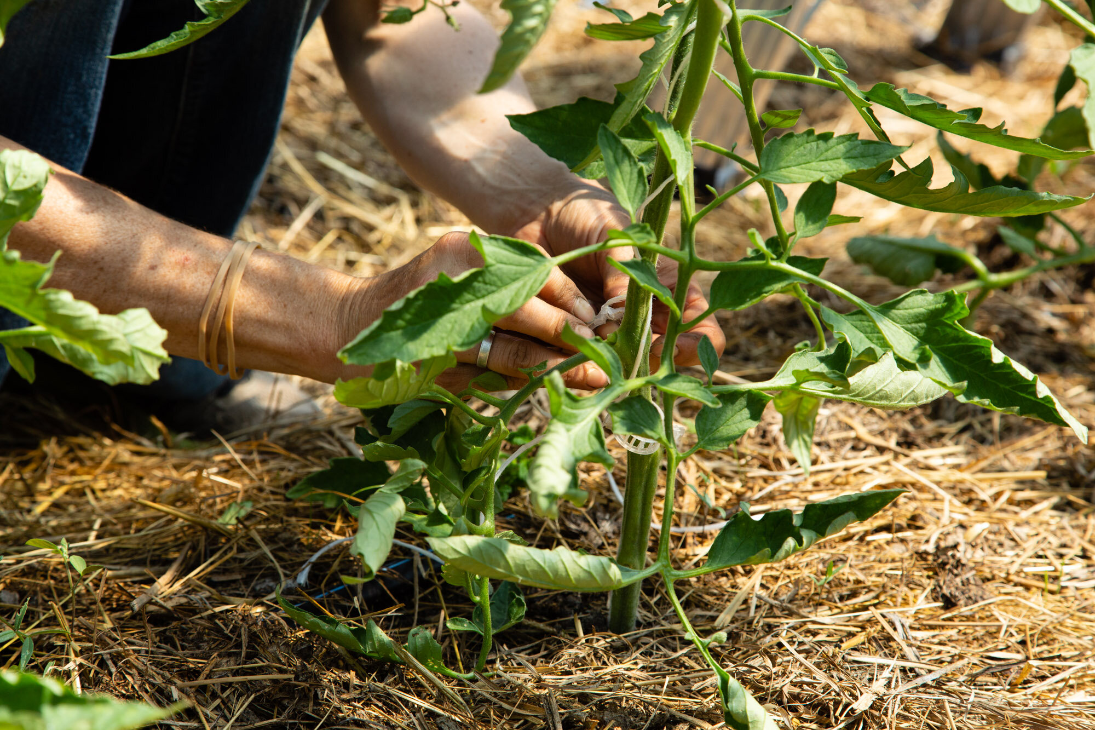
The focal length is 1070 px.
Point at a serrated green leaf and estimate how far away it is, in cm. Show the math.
Position in the image: (950, 353)
Edge pixels: (823, 307), (1086, 430)
Span in the image = √((1086 − 823)² + (430 − 307)²) = 290 px
True span ≈ 10.7 cm
Depth = focal length × true span ÷ span in the image = 1070 × 10.7 ÷ 290 = 39.5 cm
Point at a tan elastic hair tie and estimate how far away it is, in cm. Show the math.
Position in the image: (223, 309)
Edge pixels: (211, 369), (236, 241)
Span in the image = √((236 − 211)² + (369 − 241)²) = 130 px
True span ≈ 6.3 cm
Depth = focal length × true span ÷ span in the image = 1070 × 6.3 ÷ 130 = 51.9 cm
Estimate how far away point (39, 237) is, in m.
0.490
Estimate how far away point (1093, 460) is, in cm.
67.2
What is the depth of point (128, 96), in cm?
70.3
